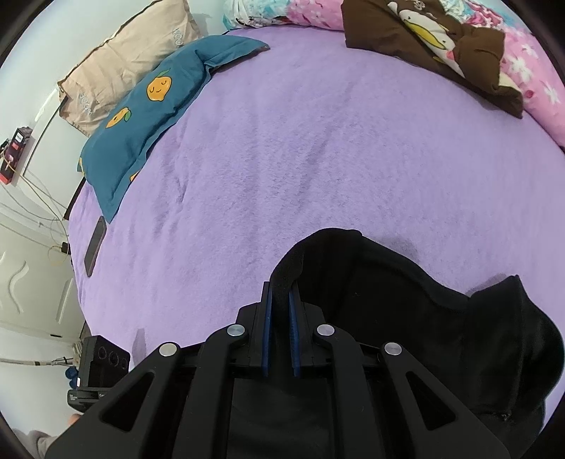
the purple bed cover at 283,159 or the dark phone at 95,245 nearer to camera Going with the purple bed cover.
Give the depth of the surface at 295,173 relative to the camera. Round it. It's 28 centimetres away.
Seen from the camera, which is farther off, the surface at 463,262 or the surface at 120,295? The surface at 120,295 is the more distant one.
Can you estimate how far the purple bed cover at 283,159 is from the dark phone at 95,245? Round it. Around 51 centimetres.
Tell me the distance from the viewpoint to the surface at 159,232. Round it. Close to 33 centimetres.
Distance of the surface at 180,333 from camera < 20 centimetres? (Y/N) N.
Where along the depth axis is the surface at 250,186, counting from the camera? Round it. 29 centimetres.
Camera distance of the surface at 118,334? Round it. Somewhere near 30 centimetres.
